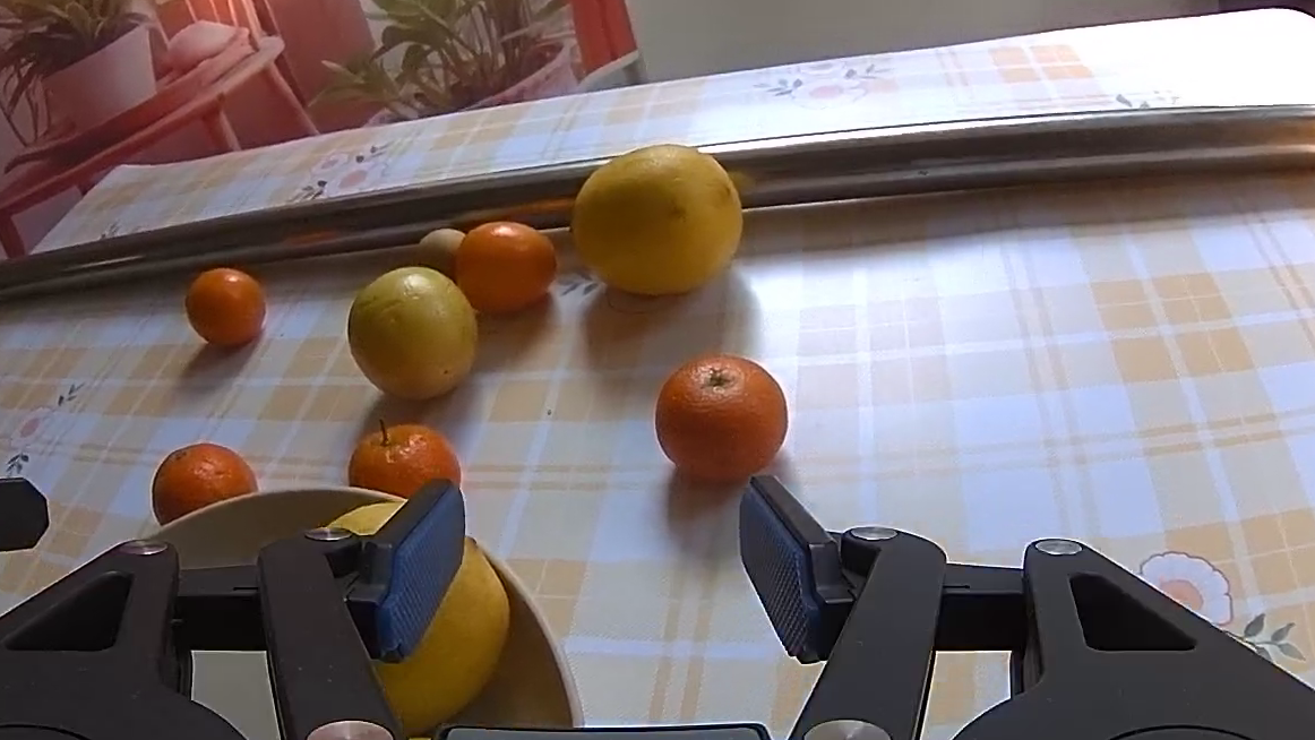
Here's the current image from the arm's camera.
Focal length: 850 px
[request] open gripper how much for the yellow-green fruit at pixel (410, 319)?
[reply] 0.046 meters
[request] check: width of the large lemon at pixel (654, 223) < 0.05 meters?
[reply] no
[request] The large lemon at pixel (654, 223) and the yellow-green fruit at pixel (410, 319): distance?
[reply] 0.089 meters
